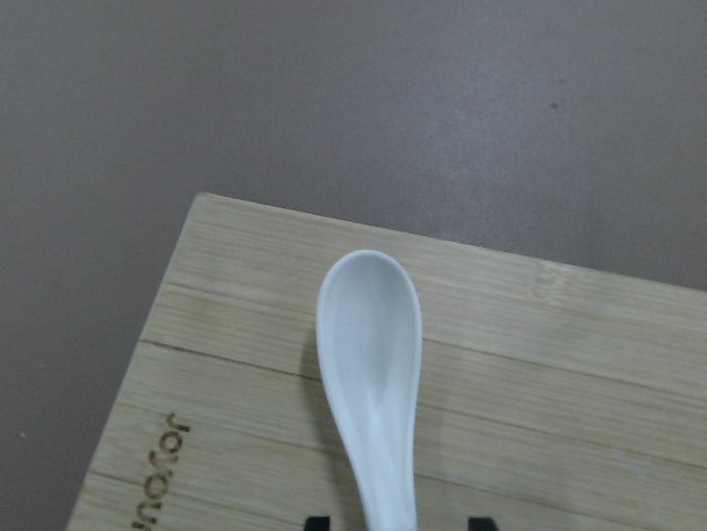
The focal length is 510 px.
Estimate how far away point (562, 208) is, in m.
0.223
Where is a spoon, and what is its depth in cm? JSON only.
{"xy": [369, 321], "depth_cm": 17.6}
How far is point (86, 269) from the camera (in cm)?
21.1
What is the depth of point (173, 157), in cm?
23.2
